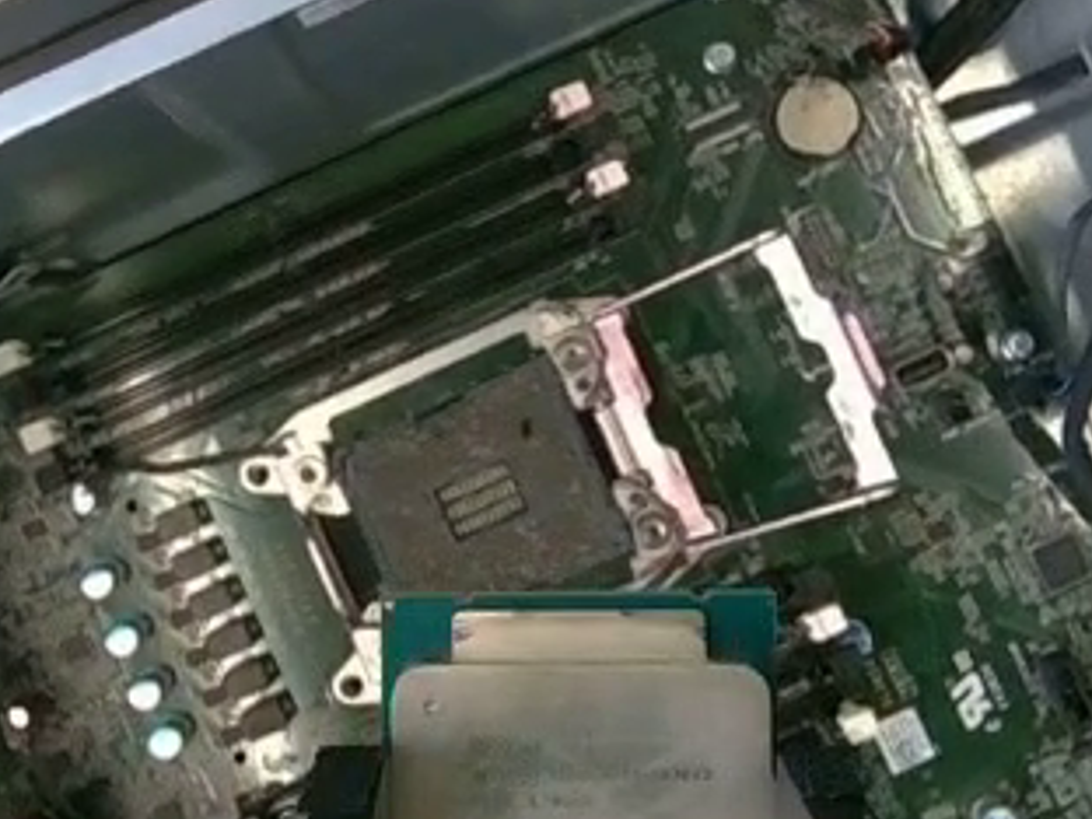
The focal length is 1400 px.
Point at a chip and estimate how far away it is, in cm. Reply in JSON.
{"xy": [481, 491], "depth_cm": 33.6}
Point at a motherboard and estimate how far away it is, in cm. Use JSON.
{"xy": [666, 316], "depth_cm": 34.1}
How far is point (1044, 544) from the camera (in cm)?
33.5
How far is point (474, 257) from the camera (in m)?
0.341
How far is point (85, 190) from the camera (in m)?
0.296
